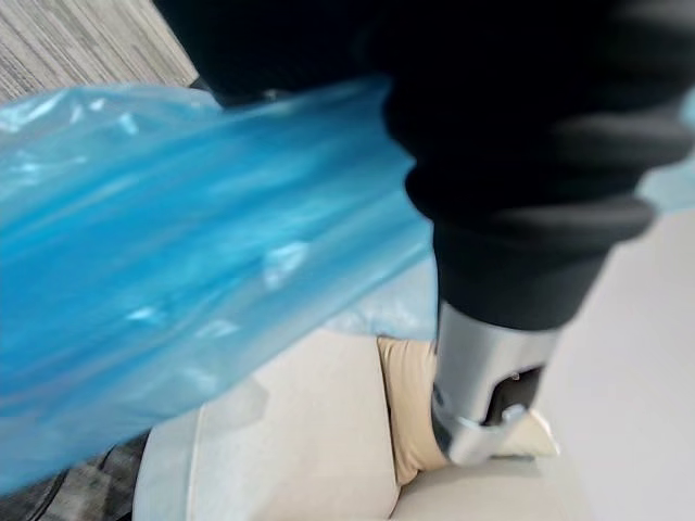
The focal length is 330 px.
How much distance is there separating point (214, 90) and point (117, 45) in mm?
1436

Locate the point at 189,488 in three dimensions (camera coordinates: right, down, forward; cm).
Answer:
(-19.9, 25.9, 39.1)

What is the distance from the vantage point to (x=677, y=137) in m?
0.050

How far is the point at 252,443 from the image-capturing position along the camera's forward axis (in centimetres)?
43.5

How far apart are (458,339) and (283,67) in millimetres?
72

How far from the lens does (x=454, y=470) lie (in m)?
0.759

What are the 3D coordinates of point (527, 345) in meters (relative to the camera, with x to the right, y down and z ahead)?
(0.039, 0.017, 0.076)

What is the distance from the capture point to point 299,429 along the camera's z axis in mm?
509

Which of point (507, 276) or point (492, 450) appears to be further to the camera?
point (492, 450)

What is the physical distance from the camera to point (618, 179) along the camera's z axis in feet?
0.175

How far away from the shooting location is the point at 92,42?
0.974 meters

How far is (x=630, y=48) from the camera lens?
0.139 feet

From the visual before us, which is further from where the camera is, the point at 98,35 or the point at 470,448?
the point at 98,35

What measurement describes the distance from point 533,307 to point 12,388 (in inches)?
8.22

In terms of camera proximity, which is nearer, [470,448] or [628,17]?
[628,17]

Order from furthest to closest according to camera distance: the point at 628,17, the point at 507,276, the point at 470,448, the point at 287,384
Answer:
1. the point at 287,384
2. the point at 470,448
3. the point at 507,276
4. the point at 628,17

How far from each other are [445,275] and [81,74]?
124.2 cm

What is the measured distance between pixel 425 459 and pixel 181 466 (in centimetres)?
53.4

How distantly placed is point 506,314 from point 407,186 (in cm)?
3.5

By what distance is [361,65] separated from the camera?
0.062 metres

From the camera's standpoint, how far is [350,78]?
2.61 inches

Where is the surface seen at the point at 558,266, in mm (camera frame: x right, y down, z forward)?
(37, -1, 61)

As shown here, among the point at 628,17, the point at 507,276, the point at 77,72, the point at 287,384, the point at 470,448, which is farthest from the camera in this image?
the point at 77,72
